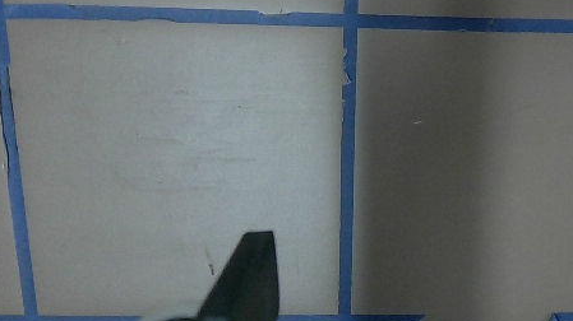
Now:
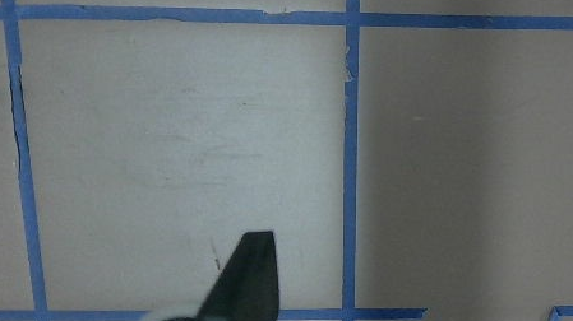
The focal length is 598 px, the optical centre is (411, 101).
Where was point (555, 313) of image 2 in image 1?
[555, 320]
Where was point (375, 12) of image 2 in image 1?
[374, 13]
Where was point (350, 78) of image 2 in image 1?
[348, 81]
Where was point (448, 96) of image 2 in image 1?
[448, 100]
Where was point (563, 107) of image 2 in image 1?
[565, 112]
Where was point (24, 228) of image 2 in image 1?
[14, 232]
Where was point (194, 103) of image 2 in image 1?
[188, 106]
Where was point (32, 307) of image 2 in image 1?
[22, 312]
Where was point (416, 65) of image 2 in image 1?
[416, 68]
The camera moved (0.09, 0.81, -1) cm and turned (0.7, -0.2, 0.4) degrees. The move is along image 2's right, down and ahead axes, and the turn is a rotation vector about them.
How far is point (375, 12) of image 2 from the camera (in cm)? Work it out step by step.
Same point in image 1: (374, 13)
Lens distortion: small
Corrected for the turn = (374, 13) rotated by (-0.7, 0.2, -0.4) degrees = (376, 21)
Shift in y = 21 - 12 = 9 px, too small to triangulate
Depth by eye ≈ 42.6 cm
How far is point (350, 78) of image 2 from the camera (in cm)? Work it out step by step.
Same point in image 1: (348, 81)
Lens distortion: small
Corrected for the turn = (348, 81) rotated by (-0.7, 0.2, -0.4) degrees = (350, 89)
Shift in y = 89 - 78 = 11 px
Pixels from centre = 89 - 101 = -12 px
Depth = (focal length · move down - pixels from centre · move ahead) / shift = (598 · 0.81 - (-12) · (-1)) / 11 = (484.38 - 12) / 11 = 472.38 / 11 = 42.9 cm
